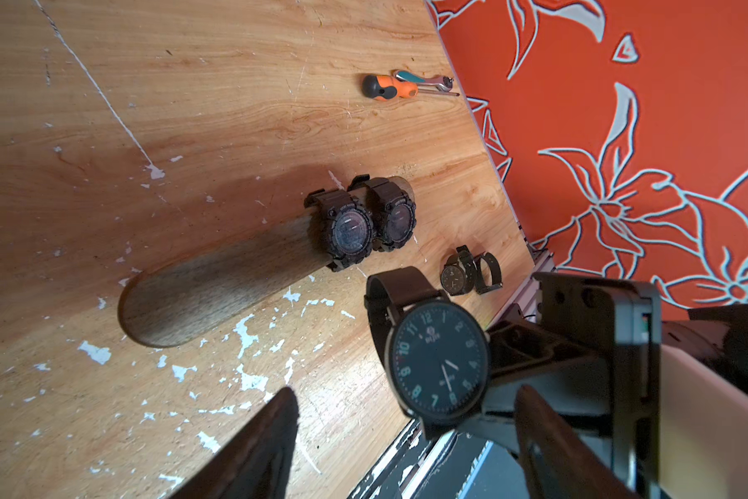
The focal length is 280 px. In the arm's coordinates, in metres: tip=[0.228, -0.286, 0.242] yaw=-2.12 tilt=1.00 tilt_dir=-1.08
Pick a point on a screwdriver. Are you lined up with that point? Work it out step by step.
Screwdriver: pixel (383, 87)
Where the gripper would land, going straight down: (397, 398)
Offset right in the image ~ 0.106 m (as if seen from straight overhead; perspective puts the point's pixel left of the landing spot)
Offset up in the image ~ 0.353 m
Image right, in the arm's axes = (cos(yaw), sin(yaw)) = (cos(-2.12), sin(-2.12)) = (-0.522, -0.853)
Image up, in the arm's axes = (-sin(yaw), cos(yaw)) = (0.853, -0.522)
Move = offset right * image right + offset up * image up = 0.106 * (-0.522, -0.853) + 0.353 * (0.853, -0.522) = (0.246, -0.275) m
New position = tip + move = (0.228, -0.286) + (0.246, -0.275) = (0.474, -0.561) m
Distance to move = sqrt(0.246**2 + (-0.275)**2) = 0.369 m
Lined up (within 0.02 m)? 0.369 >= 0.02, so no
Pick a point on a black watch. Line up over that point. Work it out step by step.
Black watch: pixel (392, 206)
Where the gripper would land, going straight down: (397, 398)
Offset right in the image ~ 0.075 m
Offset up in the image ~ 0.135 m
Image right, in the arm's axes = (cos(yaw), sin(yaw)) = (cos(-2.12), sin(-2.12)) = (-0.522, -0.853)
Image up, in the arm's axes = (-sin(yaw), cos(yaw)) = (0.853, -0.522)
Move = offset right * image right + offset up * image up = 0.075 * (-0.522, -0.853) + 0.135 * (0.853, -0.522) = (0.076, -0.134) m
New position = tip + move = (0.228, -0.286) + (0.076, -0.134) = (0.304, -0.420) m
Distance to move = sqrt(0.076**2 + (-0.134)**2) = 0.154 m
Lined up already (within 0.02 m)? 0.154 >= 0.02, so no
